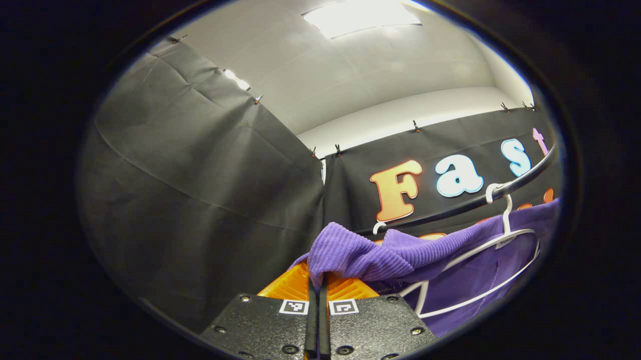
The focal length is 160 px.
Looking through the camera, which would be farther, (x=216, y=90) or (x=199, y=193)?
(x=216, y=90)

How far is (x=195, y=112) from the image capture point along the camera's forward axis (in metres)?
0.401

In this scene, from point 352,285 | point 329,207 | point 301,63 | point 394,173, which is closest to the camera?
point 352,285

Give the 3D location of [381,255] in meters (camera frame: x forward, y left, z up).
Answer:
(0.099, -0.045, -0.060)

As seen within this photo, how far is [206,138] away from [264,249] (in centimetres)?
51.0

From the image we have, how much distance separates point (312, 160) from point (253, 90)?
137.1cm

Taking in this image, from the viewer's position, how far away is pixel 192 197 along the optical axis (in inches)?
14.45

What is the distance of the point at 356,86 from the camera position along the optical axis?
5.126 ft

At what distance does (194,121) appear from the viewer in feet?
1.307

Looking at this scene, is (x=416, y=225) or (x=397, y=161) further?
(x=397, y=161)

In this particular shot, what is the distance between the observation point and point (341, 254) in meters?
0.101

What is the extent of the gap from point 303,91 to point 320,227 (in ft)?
5.576

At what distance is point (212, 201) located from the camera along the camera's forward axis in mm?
426

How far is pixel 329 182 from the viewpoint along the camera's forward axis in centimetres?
103.5

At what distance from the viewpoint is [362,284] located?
85mm

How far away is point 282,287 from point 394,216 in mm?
681

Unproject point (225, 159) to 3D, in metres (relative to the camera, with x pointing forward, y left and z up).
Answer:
(0.508, 0.345, 0.096)

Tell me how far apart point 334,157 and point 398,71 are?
4.987 feet

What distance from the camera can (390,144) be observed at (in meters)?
0.862

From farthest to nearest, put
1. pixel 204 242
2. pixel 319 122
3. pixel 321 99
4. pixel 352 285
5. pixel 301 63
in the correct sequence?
pixel 319 122 → pixel 321 99 → pixel 301 63 → pixel 204 242 → pixel 352 285

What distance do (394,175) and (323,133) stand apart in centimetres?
153.8

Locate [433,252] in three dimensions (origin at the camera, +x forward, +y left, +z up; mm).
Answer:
(93, -92, -64)

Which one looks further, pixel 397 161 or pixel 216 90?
pixel 397 161
